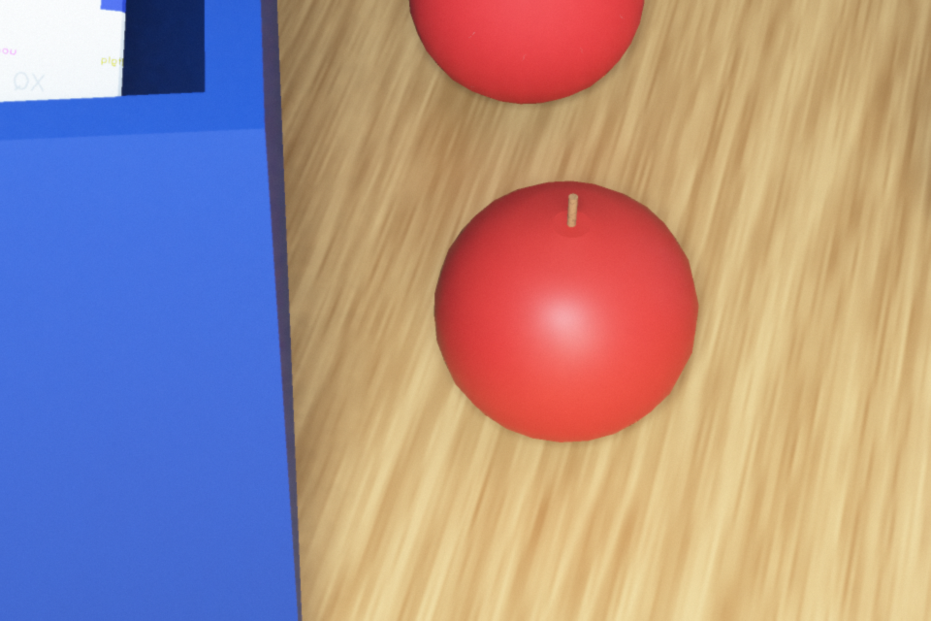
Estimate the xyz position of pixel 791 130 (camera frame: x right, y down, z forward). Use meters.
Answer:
(0.108, -0.060, 0.751)

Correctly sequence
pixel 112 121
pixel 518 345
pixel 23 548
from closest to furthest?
pixel 112 121, pixel 23 548, pixel 518 345

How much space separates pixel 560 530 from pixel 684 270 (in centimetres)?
8.1

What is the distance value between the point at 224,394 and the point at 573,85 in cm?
28.7

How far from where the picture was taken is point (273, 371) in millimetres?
468

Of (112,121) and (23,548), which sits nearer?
(112,121)

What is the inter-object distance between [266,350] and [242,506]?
51mm

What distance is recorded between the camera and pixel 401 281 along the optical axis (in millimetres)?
700

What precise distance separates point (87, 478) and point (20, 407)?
0.03 meters

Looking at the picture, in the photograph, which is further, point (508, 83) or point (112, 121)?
point (508, 83)

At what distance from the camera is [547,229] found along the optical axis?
24.33 inches

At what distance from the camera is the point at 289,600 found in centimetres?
52.6

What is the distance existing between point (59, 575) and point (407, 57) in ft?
1.01

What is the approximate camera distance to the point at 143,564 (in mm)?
511

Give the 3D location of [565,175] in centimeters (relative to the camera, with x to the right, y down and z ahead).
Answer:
(3.3, -4.4, 73.4)

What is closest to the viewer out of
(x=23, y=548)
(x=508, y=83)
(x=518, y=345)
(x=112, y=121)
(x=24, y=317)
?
(x=112, y=121)

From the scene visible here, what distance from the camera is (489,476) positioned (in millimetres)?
647

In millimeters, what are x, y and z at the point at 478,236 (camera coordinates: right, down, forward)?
(4, -21, 627)

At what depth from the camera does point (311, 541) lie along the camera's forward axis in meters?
0.63

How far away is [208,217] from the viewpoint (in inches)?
17.12

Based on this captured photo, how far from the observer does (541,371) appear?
612 millimetres

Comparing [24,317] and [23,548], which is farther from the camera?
[23,548]
